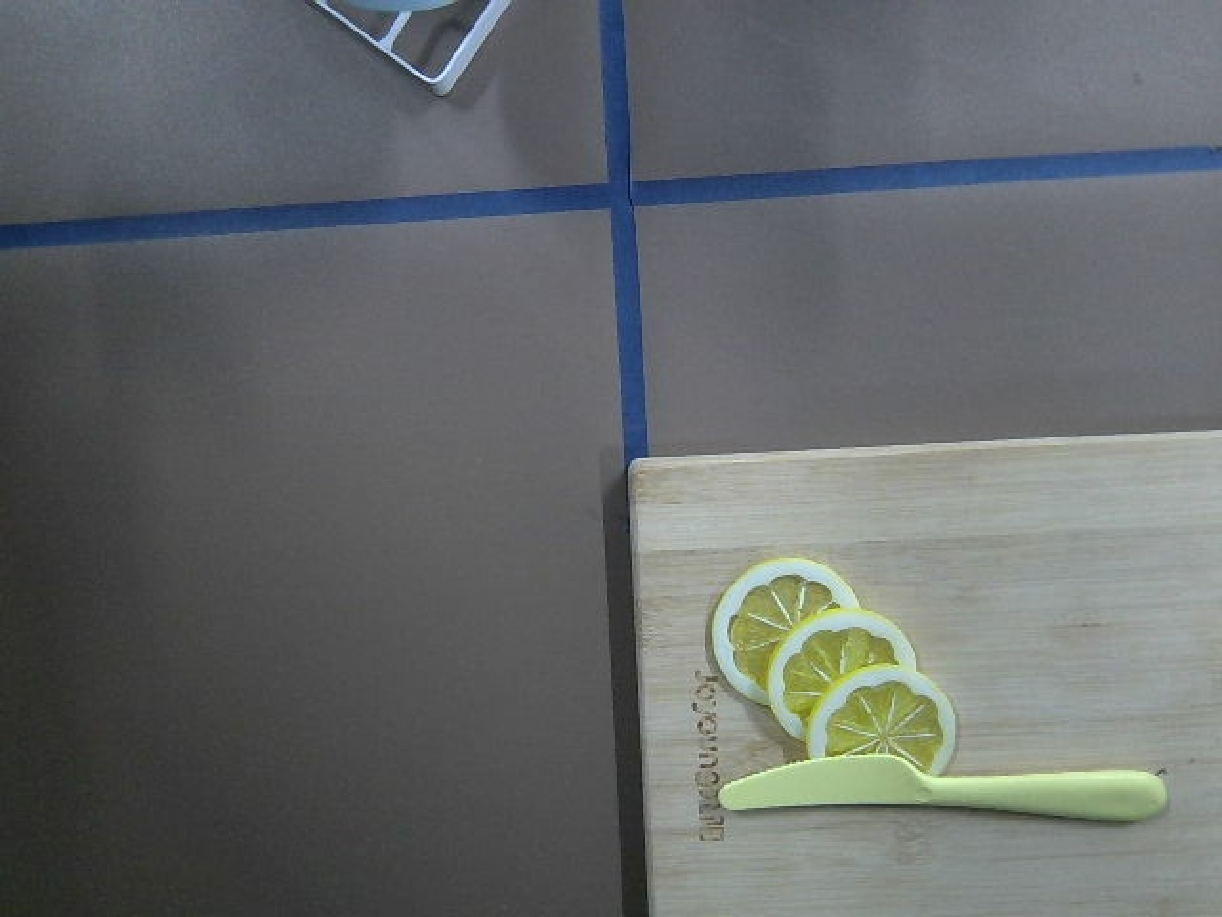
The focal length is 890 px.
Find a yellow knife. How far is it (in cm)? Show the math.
Location: (854, 778)
Opposite edges: (738, 780), (1165, 793)
Size in pixels = √((1165 - 738)² + (793 - 780)²) = 427 px
Physical size ≈ 16.9 cm
Distance from the camera = focal length × physical size / size in pixels = 890 × 16.9 / 427 = 35.2 cm
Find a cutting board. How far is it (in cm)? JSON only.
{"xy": [1045, 572], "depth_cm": 34.6}
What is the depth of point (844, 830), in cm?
35.4
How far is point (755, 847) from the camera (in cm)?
35.5
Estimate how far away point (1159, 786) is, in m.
0.35
